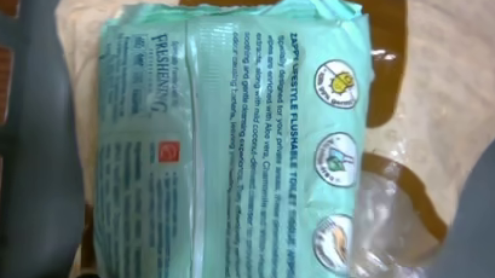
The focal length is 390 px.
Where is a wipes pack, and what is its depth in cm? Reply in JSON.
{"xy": [225, 168], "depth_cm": 8.2}
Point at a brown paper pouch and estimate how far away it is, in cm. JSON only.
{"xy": [425, 73], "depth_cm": 12.0}
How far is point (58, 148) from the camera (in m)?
0.140
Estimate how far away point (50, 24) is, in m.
0.140
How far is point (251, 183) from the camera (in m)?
0.081
